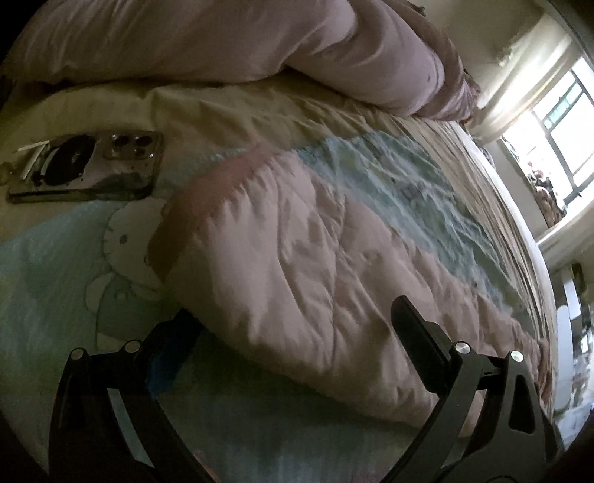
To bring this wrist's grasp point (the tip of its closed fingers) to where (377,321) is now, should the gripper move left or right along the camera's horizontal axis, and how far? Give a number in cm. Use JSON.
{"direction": "right", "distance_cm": 4.2}

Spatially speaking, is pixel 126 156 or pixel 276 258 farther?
pixel 126 156

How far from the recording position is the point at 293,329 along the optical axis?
8.5cm

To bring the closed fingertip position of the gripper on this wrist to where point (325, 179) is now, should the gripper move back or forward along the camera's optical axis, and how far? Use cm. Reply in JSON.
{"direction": "forward", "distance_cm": 9.1}

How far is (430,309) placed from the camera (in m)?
0.147

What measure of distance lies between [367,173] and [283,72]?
25.4cm

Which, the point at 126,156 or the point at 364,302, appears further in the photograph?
the point at 126,156

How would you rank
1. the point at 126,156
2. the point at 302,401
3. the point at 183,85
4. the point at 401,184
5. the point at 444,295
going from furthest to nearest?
the point at 401,184 → the point at 183,85 → the point at 444,295 → the point at 126,156 → the point at 302,401

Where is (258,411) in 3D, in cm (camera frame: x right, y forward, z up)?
(-2.0, 9.4, -9.3)

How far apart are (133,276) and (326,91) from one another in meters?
0.402

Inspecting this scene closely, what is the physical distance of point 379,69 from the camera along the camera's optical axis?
0.916 feet

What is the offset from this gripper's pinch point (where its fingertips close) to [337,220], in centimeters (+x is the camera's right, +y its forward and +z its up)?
(2.7, 1.7, 4.5)

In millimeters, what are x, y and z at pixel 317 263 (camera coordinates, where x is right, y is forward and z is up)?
(10, 114, -14)

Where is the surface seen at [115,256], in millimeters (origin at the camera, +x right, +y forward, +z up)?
(-107, 104, -12)

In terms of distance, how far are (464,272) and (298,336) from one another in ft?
0.985

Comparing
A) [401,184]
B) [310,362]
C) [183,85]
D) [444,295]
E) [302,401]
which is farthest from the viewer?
[401,184]

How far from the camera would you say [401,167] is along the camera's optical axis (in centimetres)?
30.3

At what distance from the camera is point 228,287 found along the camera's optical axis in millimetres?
76

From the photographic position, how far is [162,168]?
0.153m

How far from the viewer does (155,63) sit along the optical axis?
0.163 meters

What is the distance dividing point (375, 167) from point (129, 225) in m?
0.273

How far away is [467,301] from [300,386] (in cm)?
19.0

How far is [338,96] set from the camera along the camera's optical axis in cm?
35.6

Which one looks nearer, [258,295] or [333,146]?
[258,295]

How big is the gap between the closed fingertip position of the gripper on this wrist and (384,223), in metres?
0.096

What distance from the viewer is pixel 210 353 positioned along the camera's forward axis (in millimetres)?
103

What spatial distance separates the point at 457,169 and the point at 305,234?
570mm
